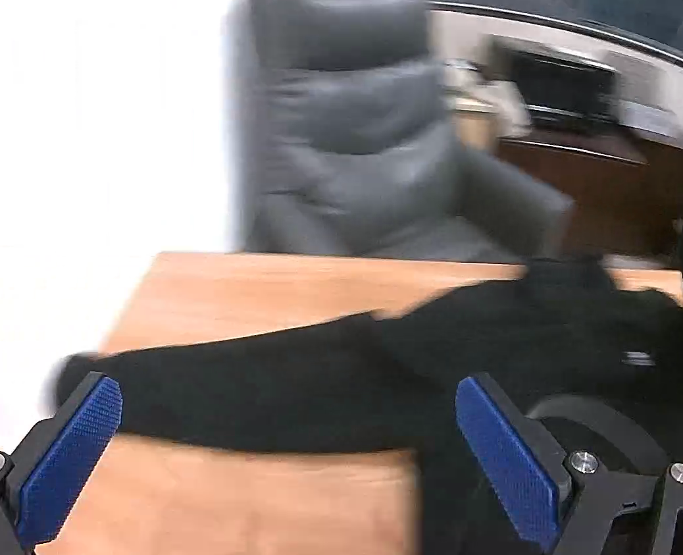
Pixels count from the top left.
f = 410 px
How much distance separates the camera from the spot at pixel (487, 99)?
A: 126.5 cm
B: 72.4 cm
C: 221.2 cm
A
Say how far the spot at pixel (476, 238) is from the spot at pixel (306, 235).
A: 51.5 cm
B: 34.6 cm
C: 23.2 cm
A
What distance separates the spot at pixel (314, 305) from the camera?
A: 56.3 cm
B: 28.9 cm
A
How much extra distance from the camera does the spot at pixel (476, 238) have compared with the spot at pixel (306, 235)?
A: 13.9 cm
B: 31.3 cm
C: 20.9 cm
C
What is the Euclidean distance between the spot at pixel (487, 99) and the spot at pixel (314, 305)?
A: 58.9 cm
B: 110.9 cm
B
